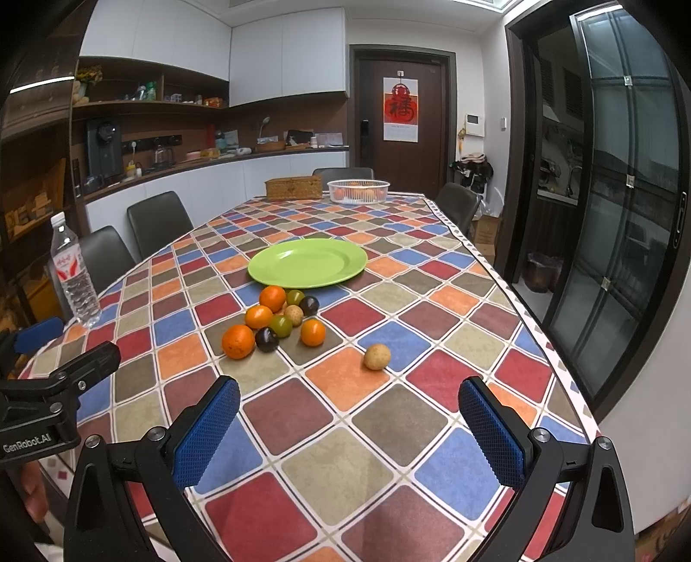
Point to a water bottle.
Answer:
(74,274)

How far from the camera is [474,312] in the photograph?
14.35 inches

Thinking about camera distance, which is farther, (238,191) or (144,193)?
(238,191)

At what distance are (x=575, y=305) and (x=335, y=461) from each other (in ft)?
4.981

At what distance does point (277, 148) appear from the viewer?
1992 mm

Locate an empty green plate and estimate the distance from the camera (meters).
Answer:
(308, 263), 0.501 meters

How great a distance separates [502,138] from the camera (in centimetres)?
156.5

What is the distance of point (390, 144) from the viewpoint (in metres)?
2.224

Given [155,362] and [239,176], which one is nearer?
[155,362]

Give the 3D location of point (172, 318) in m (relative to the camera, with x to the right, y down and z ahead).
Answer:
(-0.277, 0.032, 0.352)

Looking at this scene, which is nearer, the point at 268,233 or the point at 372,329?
the point at 372,329

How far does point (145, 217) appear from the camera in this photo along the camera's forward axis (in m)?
0.942

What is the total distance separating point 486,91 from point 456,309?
250.2cm

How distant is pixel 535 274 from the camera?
176.4 centimetres

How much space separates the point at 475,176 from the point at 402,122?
88.9cm

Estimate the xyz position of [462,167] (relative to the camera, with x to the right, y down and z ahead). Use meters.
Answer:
(0.966, -1.117, 1.931)

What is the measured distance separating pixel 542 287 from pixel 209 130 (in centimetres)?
330.2

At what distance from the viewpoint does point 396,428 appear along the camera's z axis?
0.699ft

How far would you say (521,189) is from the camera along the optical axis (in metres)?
1.582
